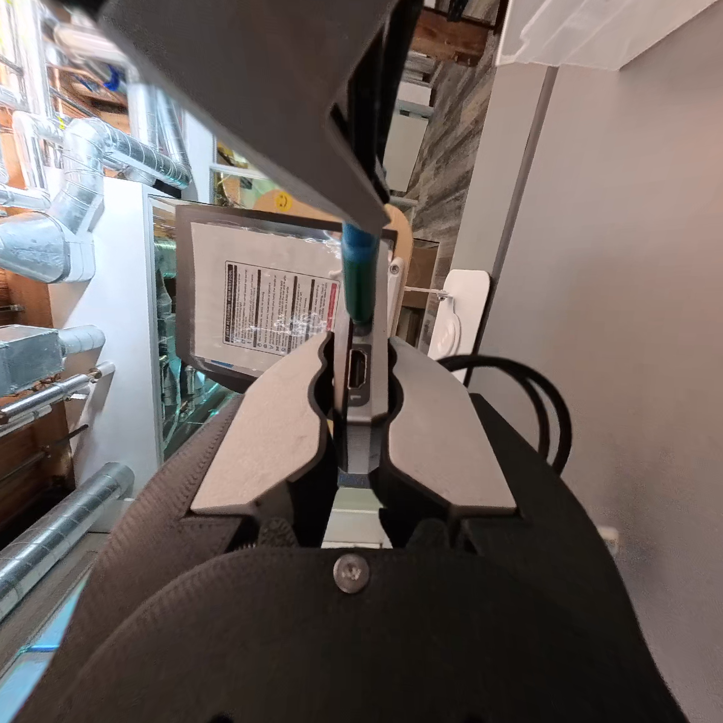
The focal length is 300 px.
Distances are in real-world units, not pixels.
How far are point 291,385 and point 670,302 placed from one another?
248 millimetres

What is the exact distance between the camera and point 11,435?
2.586 meters

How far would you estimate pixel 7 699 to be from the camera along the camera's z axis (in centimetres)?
194.5

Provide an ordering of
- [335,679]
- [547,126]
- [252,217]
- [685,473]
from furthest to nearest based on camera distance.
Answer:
[252,217] → [547,126] → [685,473] → [335,679]

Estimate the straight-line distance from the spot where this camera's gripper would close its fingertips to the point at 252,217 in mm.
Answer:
373

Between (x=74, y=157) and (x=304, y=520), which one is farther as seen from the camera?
(x=74, y=157)

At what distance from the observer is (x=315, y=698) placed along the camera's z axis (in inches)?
1.51

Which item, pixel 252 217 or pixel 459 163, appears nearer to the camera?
pixel 252 217

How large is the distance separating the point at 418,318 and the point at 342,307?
9.598ft

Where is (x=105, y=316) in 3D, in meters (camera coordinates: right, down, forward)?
(-2.149, -0.381, 2.544)

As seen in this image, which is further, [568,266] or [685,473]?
[568,266]

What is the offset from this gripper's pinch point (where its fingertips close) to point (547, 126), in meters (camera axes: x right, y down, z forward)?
(0.209, -0.254, 0.196)

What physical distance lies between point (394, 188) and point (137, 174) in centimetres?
308.0

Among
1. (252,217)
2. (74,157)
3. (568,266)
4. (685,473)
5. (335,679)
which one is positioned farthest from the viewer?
(74,157)

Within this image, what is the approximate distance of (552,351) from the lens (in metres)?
0.292

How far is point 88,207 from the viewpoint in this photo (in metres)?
2.172

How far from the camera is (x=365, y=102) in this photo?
0.198 ft

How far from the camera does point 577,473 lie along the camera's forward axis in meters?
0.248

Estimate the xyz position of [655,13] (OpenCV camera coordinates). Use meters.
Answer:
(0.195, -0.231, 0.201)

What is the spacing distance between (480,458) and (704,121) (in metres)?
0.281

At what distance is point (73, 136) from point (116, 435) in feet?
7.843

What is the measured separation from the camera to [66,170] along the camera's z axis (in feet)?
6.715

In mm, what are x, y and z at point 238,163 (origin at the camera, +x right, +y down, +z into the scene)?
(-1631, -2630, 4023)

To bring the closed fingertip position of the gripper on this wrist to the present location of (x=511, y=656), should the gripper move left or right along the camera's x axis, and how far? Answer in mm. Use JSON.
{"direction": "right", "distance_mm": 21}

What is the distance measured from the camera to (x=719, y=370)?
0.553 feet

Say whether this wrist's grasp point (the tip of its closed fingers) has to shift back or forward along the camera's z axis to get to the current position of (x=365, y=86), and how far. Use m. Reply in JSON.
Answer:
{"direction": "back", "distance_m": 0.086}

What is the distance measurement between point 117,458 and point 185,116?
3.628 meters
